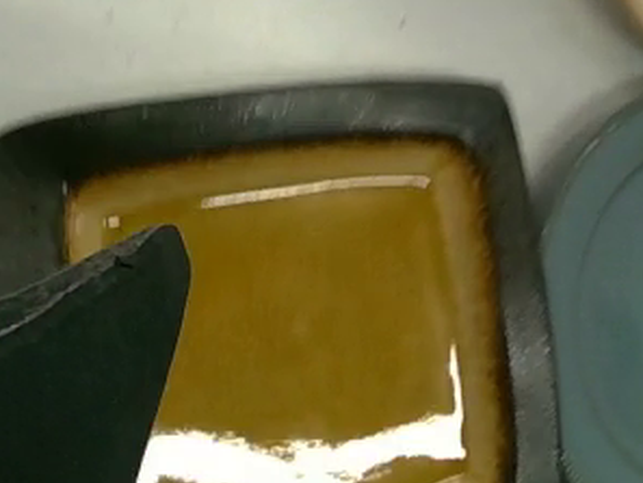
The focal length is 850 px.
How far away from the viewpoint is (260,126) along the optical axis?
0.308 m

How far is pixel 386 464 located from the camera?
343 millimetres

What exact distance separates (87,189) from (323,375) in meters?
0.111

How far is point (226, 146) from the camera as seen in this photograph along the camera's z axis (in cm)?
30.6

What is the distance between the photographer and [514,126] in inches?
13.26

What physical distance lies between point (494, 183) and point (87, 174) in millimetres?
152

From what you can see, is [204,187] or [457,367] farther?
[457,367]

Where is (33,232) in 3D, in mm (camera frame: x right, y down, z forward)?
(-91, -4, 288)

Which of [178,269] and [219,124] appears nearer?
[178,269]

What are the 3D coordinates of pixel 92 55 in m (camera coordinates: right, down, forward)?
(-0.081, -0.067, 0.311)

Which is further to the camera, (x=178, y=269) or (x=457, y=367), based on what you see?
(x=457, y=367)

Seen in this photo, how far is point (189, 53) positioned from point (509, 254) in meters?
0.147

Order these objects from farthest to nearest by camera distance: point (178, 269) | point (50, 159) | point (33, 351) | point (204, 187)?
1. point (204, 187)
2. point (50, 159)
3. point (178, 269)
4. point (33, 351)

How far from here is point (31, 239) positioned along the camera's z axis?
0.944 ft

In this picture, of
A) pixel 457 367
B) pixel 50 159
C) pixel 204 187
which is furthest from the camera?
pixel 457 367

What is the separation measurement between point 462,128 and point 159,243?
8.18 inches

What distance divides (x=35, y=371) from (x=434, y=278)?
251 mm

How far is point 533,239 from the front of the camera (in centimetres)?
34.2

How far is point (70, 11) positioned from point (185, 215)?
82 millimetres

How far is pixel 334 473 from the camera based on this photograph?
0.337 m

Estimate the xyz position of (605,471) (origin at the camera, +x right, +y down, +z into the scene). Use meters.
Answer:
(0.123, 0.099, 0.365)

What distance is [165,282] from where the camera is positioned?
0.147 metres

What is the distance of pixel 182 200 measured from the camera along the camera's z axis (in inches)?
12.36
